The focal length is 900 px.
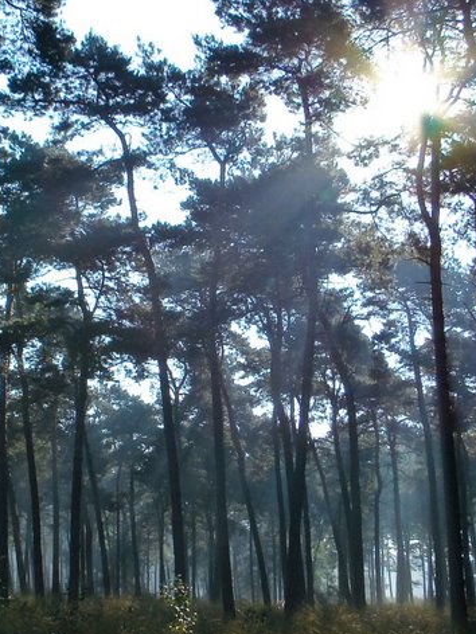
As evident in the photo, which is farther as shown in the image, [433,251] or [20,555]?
[20,555]

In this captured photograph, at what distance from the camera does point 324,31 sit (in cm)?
1455

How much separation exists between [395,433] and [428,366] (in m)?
11.9

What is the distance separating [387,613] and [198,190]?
11421 millimetres

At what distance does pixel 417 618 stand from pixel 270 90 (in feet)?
37.9

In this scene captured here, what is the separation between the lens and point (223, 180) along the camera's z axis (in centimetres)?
2272

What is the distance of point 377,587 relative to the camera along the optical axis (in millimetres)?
45097

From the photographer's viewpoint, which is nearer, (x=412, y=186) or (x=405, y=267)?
(x=412, y=186)

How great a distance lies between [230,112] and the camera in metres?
21.3

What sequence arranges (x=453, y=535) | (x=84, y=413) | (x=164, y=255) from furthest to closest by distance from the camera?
(x=164, y=255) > (x=84, y=413) > (x=453, y=535)

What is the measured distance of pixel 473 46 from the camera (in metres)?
15.4

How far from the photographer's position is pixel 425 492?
57.6 m

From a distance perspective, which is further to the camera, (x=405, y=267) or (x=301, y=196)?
(x=405, y=267)

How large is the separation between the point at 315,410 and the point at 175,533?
14095 mm

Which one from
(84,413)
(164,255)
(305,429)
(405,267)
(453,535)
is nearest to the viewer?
(453,535)

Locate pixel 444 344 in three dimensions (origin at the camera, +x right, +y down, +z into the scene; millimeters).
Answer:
(3683, 509, 16349)

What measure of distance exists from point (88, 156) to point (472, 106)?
10022mm

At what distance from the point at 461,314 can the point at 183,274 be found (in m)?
11.0

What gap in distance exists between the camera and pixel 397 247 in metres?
18.9

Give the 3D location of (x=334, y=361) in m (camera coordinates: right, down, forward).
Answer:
(2.68, 1.28, 25.39)

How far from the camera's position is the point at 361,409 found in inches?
1323

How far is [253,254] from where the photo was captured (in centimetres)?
2327

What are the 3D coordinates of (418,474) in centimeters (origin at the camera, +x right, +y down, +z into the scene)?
(1046, 921, 5249)
